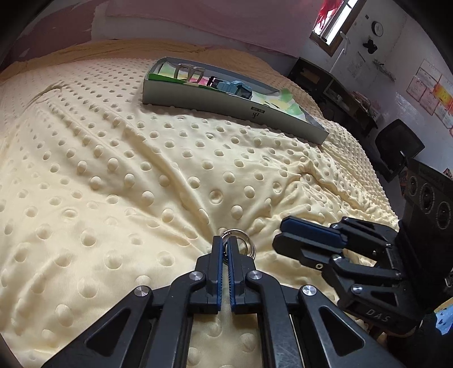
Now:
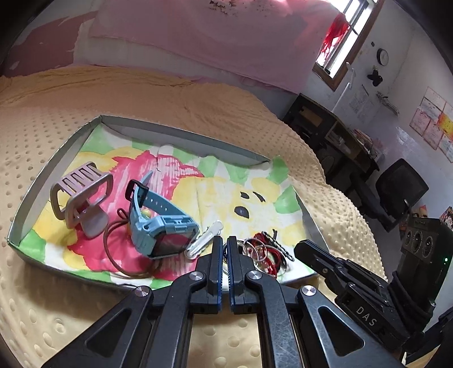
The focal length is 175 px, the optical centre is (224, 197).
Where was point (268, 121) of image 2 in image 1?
[273, 75]
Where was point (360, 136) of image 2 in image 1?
[358, 97]
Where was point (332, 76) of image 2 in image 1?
[328, 44]
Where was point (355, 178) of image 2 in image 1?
[355, 133]
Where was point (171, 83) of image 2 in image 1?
[188, 49]
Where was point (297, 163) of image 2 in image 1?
[299, 103]
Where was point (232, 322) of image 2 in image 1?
[276, 132]
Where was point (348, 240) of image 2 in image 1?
[341, 142]
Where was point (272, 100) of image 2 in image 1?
[275, 63]
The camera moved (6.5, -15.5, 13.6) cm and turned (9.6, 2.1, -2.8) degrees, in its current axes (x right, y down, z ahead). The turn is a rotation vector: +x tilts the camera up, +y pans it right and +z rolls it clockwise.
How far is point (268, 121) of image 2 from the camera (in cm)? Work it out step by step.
Same point in image 1: (273, 75)
Lens distortion: too large to triangulate
Depth ≈ 60.5 cm
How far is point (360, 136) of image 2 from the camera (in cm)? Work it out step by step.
Same point in image 1: (358, 97)
Lens distortion: too large to triangulate
Depth ≈ 116.7 cm
